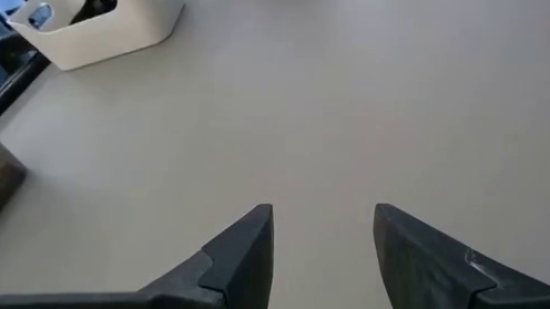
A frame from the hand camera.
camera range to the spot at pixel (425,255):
7.2 cm.
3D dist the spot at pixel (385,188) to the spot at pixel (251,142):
11.6 cm.
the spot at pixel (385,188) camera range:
22.2 cm.
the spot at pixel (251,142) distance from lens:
29.1 cm.
